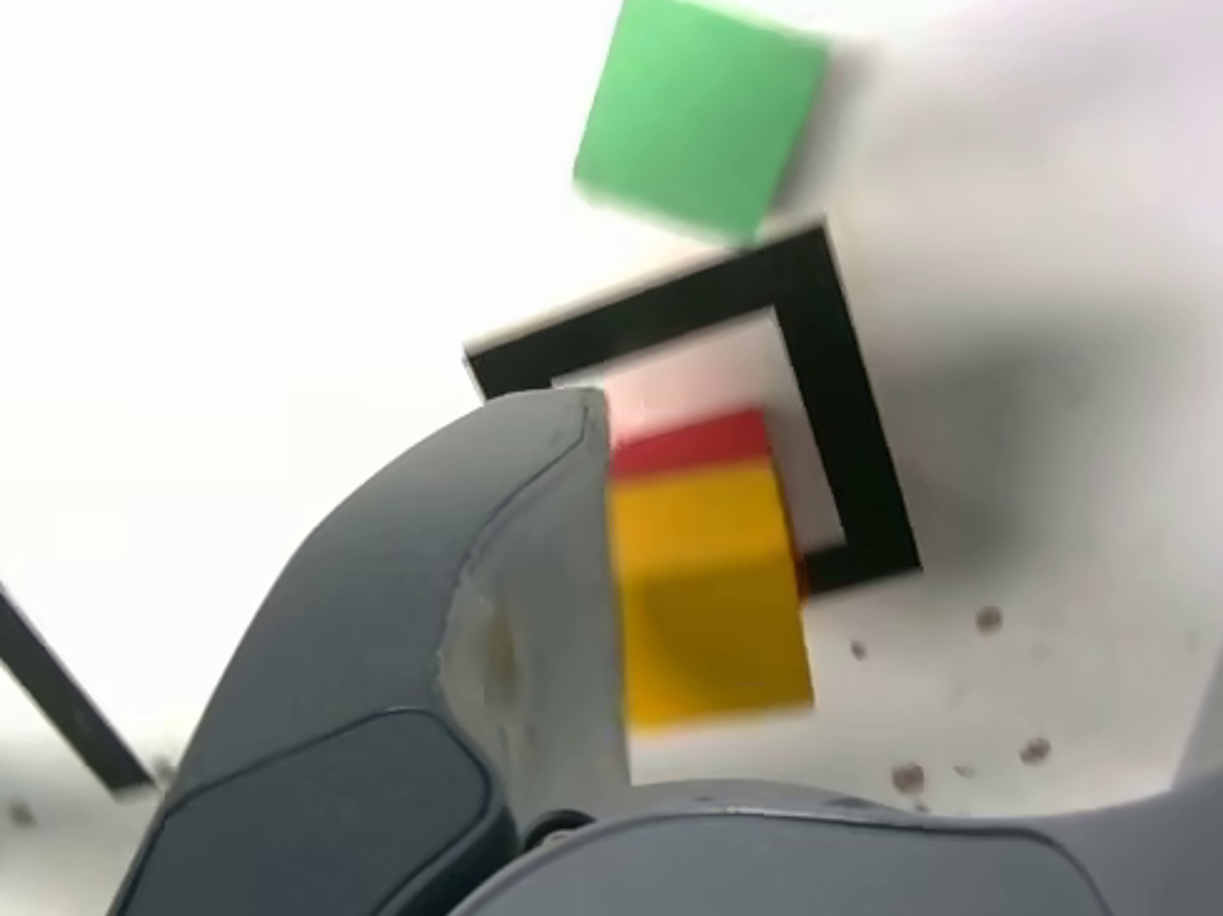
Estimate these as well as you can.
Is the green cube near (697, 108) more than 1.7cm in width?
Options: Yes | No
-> Yes
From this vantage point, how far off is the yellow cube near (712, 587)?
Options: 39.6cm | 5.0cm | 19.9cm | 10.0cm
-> 19.9cm
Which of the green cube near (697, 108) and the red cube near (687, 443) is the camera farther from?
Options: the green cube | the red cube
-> the red cube
